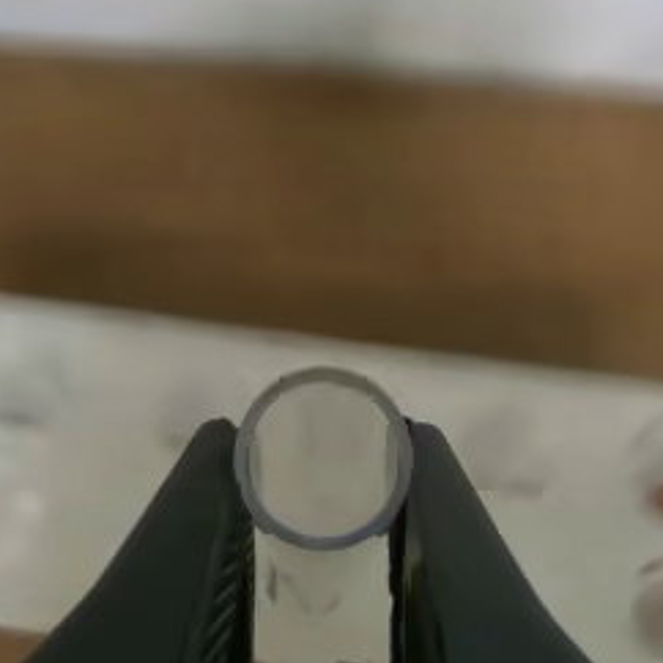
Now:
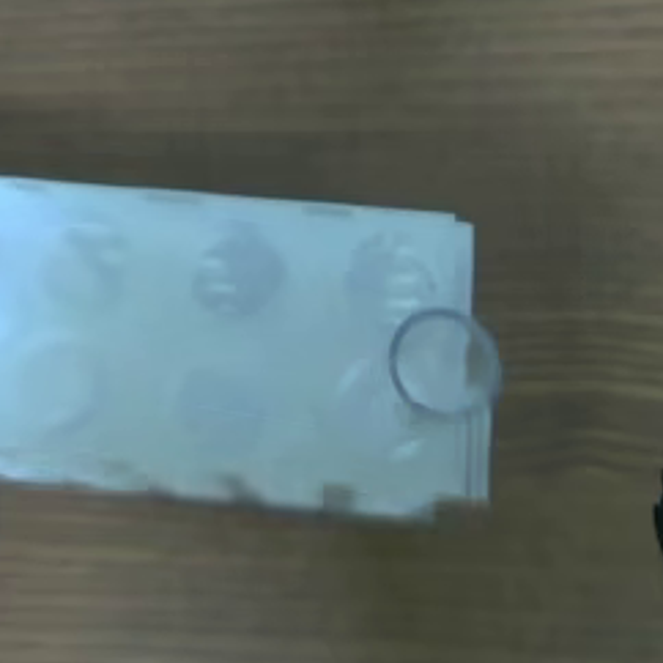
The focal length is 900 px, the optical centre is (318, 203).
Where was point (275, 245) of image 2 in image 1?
[545, 420]
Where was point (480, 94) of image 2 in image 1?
[642, 246]
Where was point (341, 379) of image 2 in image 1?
[627, 576]
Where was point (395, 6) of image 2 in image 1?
[551, 152]
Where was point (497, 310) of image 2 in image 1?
out of view
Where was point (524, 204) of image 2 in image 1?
out of view
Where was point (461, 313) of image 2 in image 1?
out of view
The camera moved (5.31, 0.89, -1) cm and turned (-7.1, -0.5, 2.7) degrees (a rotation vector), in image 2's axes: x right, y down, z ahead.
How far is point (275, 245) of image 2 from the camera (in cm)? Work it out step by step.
In image 1: (545, 420)
Lens distortion: small
Corrected for the turn = (545, 420) rotated by (7.1, 0.5, -2.7) degrees = (556, 294)
Shift in x = 556 - 275 = 281 px
Pixels from centre = 556 - 318 = 238 px
Depth = (focal length * move right - pixels from centre * move ahead) / shift = (900 * 5.31 - 238 * (-1)) / 281 = (4779 - (-238)) / 281 = 5017 / 281 = 17.9 cm
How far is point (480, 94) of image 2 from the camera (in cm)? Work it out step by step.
In image 1: (642, 246)
Lens distortion: small
Corrected for the turn = (642, 246) rotated by (7.1, 0.5, -2.7) degrees = (651, 119)
Shift in x = 651 - 480 = 171 px
Pixels from centre = 651 - 318 = 333 px
Depth = (focal length * move right - pixels from centre * move ahead) / shift = (900 * 5.31 - 333 * (-1)) / 171 = (4779 - (-333)) / 171 = 5112 / 171 = 29.9 cm
